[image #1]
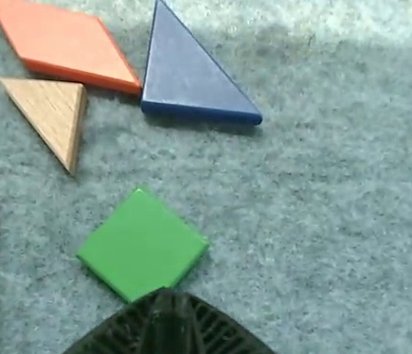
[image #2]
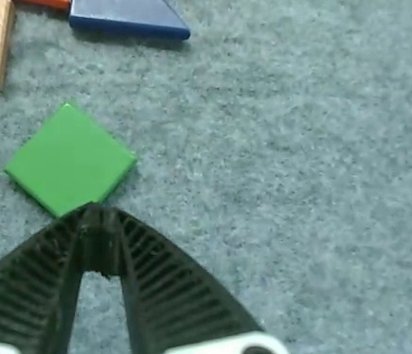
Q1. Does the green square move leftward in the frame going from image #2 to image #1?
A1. no

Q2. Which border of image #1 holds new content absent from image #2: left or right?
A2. left

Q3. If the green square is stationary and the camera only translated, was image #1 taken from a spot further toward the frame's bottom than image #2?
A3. no

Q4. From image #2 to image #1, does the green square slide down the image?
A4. yes

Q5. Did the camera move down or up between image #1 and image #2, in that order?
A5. down

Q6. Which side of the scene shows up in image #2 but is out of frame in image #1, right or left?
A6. right

